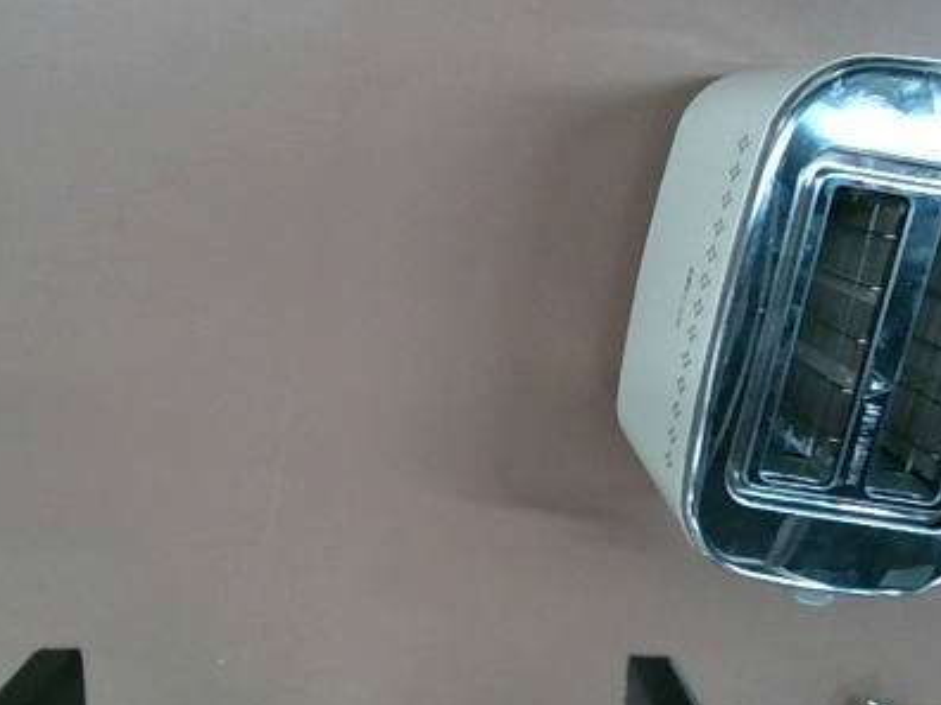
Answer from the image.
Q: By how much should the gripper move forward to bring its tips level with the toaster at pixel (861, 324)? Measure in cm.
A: 27 cm
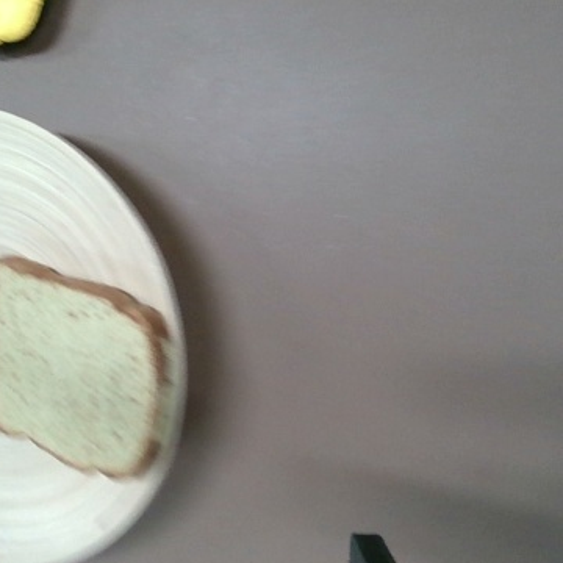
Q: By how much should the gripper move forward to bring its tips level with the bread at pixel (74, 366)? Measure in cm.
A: 19 cm
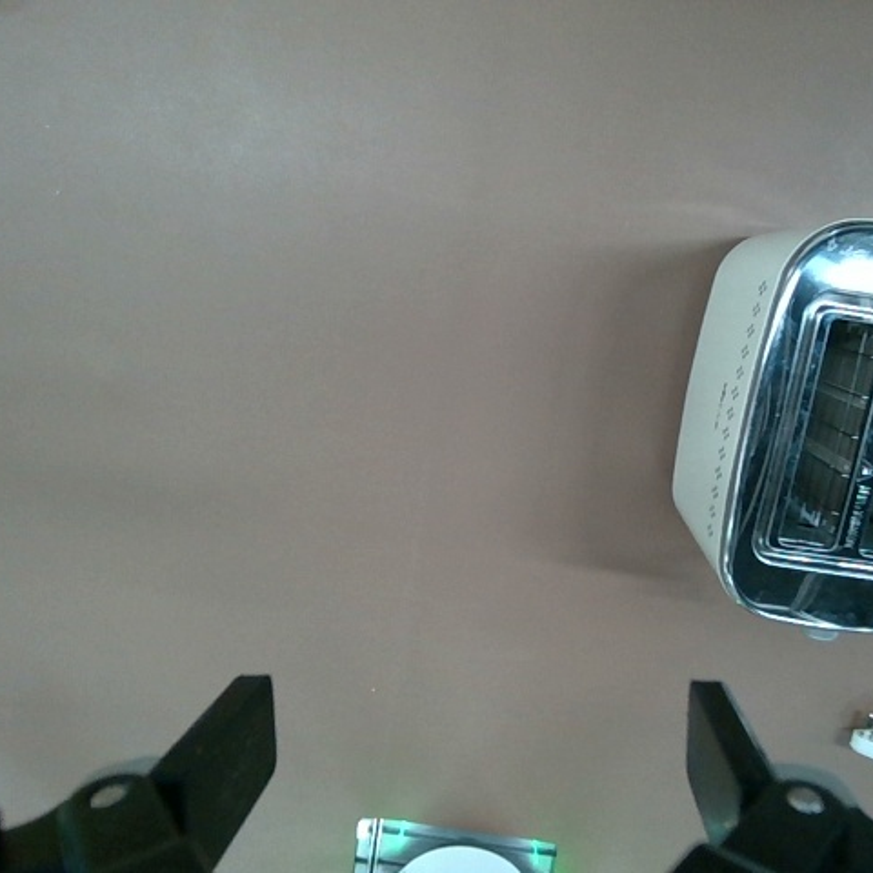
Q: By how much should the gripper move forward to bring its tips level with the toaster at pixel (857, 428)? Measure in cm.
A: 27 cm
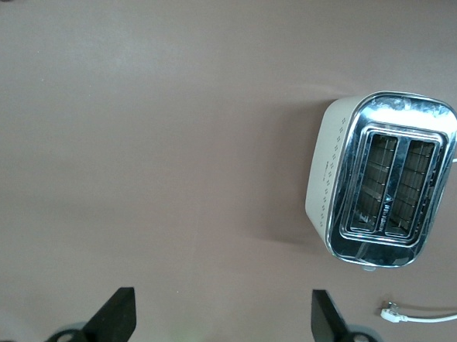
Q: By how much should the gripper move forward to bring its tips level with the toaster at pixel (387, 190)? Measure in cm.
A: 26 cm
